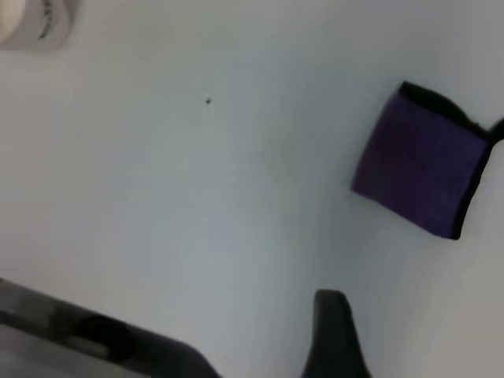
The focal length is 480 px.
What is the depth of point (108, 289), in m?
0.488
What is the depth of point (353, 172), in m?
0.464
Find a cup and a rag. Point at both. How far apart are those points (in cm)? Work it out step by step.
Cup: at (36, 21), depth ~ 36.1 cm
Rag: at (420, 161), depth ~ 46.0 cm
Difference in the image plane ~ 33.7 cm
Depth difference = 46.0 - 36.1 = 9.9 cm
Distance = sqrt(difference in the image plane**2 + depth difference**2) = sqrt(33.7**2 + 9.9**2) = 35.1 cm
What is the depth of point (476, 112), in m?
0.455
